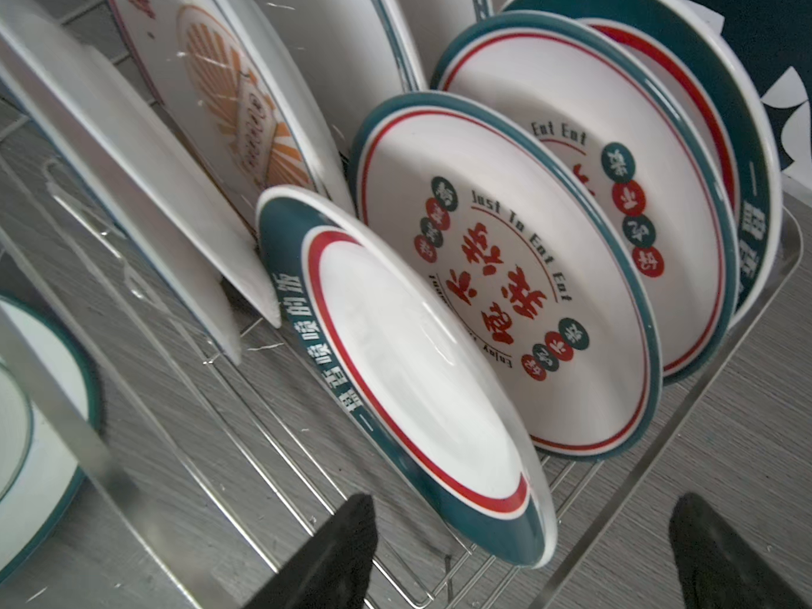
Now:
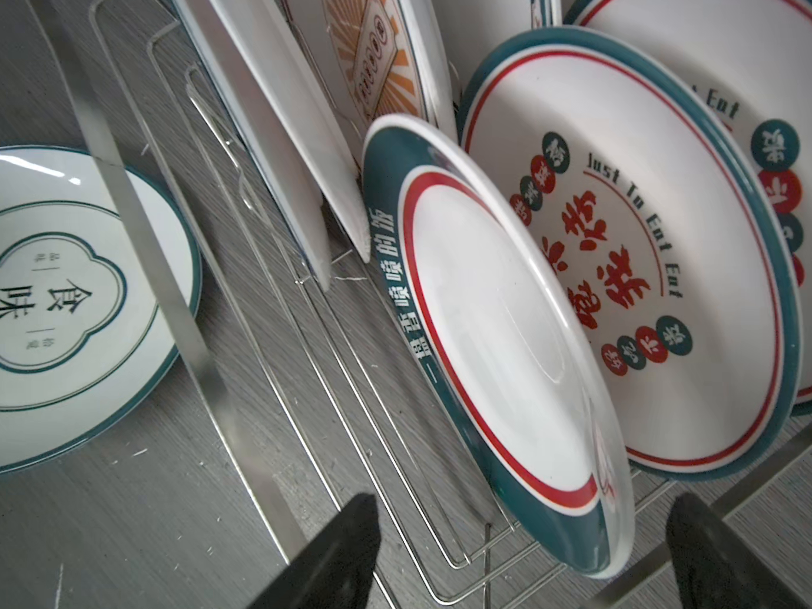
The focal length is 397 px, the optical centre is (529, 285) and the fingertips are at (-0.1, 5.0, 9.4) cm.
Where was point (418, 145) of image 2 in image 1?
[307, 210]
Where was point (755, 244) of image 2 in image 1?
[605, 248]
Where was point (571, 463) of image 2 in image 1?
[504, 470]
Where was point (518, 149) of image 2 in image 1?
[411, 196]
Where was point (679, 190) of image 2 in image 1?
[546, 211]
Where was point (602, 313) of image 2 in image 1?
[514, 328]
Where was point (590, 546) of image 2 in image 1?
[531, 539]
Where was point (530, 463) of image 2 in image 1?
[474, 483]
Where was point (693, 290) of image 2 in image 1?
[579, 292]
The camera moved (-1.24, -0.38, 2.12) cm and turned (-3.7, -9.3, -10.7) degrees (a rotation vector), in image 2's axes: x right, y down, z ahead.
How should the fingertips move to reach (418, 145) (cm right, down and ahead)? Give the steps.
Match in image 1: (307, 210)
Lens distortion: small, but non-square pixels can throw off triangulation
Depth ≈ 13.8 cm
Right of the camera ≈ -3.8 cm
Down from the camera ≈ -4.6 cm
From the fingertips = (right, down, depth) − fingertips = (-3.8, -4.6, 13.8) − (-0.1, 5.0, 9.4) = (-3.7, -9.6, 4.4) cm
Between the fingers? no
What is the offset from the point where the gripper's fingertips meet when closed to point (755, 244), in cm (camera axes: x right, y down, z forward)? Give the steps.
Match in image 1: (605, 248)
Lens distortion: small
Corrected for the turn = (605, 248) rotated by (3.7, 9.3, 10.7) degrees = (684, 242)
Parallax in x = 684 − 755 = -71 px
Pixels from centre = 684 − 529 = 155 px
Depth = (focal length × move right − pixels from centre × move ahead) / parallax = (397 × (-1.24) − 155 × 2.12) / (-71) = (-492.28 − 328.6) / (-71) = -820.88 / (-71) = 11.6 cm
Right of the camera = (x − centre x) × depth / focal length = (755 − 529) × 11.6 / 397 = 6.6 cm
Down from the camera = (y − centre y) × depth / focal length = (244 − 285) × 11.6 / 397 = -1.2 cm
From the fingertips = (right, down, depth) − fingertips = (6.6, -1.2, 11.6) − (-0.1, 5.0, 9.4) = (6.7, -6.2, 2.2) cm
Between the fingers? no
